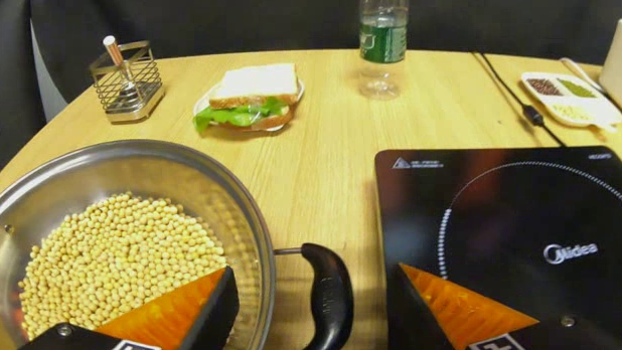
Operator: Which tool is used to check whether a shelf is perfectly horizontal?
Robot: A spirit level
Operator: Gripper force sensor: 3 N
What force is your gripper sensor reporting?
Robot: 3 N
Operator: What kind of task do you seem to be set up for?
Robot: Preparing or cooking food
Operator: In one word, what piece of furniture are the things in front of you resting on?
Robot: Table
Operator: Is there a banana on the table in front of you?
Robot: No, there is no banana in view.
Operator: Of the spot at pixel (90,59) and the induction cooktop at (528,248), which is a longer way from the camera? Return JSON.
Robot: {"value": "spot at pixel (90,59)"}
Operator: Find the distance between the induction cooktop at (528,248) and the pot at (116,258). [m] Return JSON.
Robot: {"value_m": 0.297}
